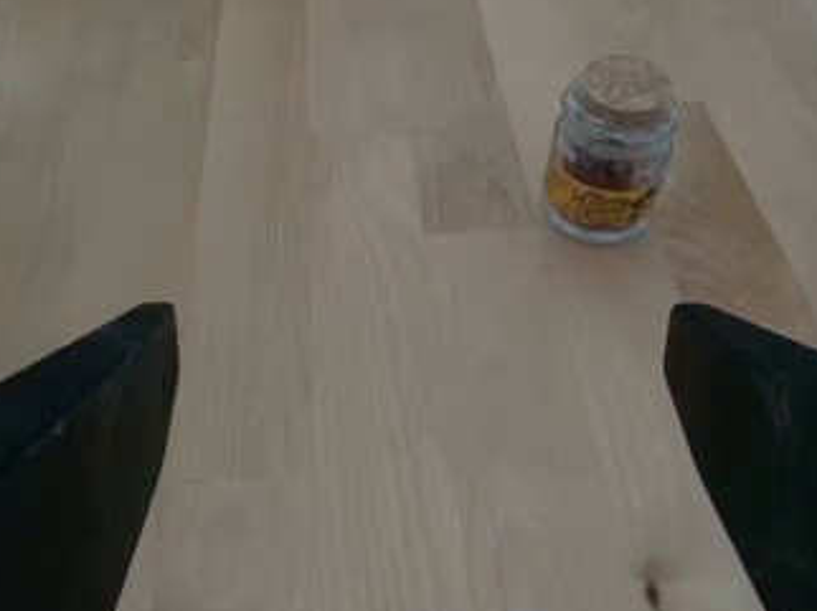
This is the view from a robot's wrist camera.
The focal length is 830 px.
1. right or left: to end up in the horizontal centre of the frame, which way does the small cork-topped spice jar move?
Left
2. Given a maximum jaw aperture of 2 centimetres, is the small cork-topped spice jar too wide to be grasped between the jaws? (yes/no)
Yes
